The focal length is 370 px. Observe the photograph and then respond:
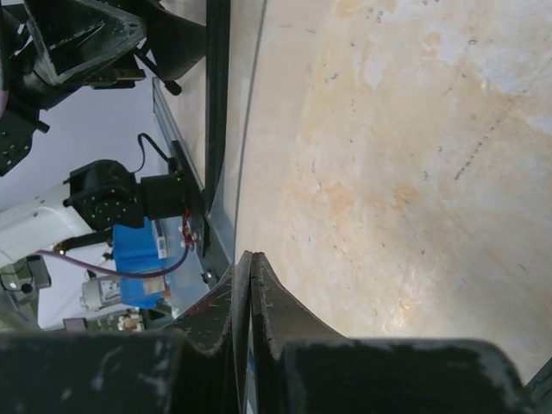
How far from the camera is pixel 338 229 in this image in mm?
204

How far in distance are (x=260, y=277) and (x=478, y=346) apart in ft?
0.270

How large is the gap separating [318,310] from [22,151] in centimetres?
34.8

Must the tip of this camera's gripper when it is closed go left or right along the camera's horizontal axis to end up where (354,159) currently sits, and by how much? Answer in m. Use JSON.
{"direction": "right", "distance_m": 0.048}

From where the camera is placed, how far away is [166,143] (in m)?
0.679

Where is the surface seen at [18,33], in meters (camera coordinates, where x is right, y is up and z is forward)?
(-0.239, 0.161, 0.333)

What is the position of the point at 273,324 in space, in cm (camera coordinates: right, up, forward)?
(-0.1, -2.5, 7.8)

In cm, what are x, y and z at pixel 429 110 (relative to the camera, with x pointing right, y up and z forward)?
(5.5, 3.5, 13.7)

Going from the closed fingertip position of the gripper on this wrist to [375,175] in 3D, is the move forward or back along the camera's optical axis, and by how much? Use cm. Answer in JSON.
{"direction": "forward", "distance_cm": 2.1}

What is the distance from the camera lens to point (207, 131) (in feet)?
1.218

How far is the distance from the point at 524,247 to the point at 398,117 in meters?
0.066

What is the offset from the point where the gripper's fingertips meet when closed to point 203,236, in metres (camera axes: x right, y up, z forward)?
(-0.084, -0.017, 0.329)

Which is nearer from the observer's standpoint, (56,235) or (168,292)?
(56,235)

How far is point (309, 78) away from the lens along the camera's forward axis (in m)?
0.207

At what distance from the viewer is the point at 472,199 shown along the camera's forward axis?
0.414ft

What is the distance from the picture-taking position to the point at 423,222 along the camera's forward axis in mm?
148

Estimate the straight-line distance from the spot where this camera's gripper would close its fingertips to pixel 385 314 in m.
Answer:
0.074

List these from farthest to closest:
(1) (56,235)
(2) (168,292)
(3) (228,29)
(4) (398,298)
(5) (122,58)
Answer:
(2) (168,292) → (1) (56,235) → (5) (122,58) → (3) (228,29) → (4) (398,298)

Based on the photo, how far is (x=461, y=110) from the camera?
0.125 m

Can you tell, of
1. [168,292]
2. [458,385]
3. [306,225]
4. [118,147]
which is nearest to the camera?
[458,385]

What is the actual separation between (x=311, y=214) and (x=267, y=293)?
132 mm

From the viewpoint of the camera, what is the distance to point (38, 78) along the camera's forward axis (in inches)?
13.53

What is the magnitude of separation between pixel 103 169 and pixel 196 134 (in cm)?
13.0

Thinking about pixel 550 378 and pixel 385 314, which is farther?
pixel 385 314

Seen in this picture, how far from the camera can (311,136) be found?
214 millimetres

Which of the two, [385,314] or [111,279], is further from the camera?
[111,279]

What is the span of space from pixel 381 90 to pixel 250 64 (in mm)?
147
